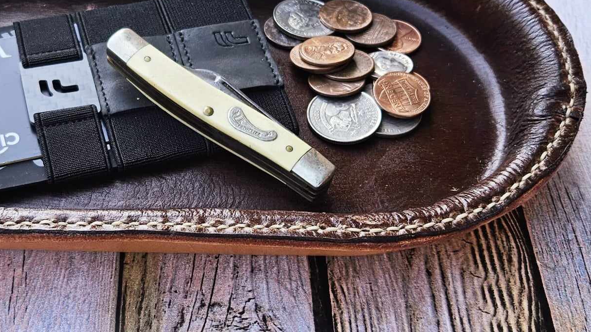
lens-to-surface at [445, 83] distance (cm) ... 36.1
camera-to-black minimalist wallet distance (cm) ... 34.7
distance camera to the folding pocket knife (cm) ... 33.1
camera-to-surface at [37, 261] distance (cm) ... 33.4
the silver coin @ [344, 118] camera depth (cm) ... 35.2
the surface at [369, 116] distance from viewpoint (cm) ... 35.1
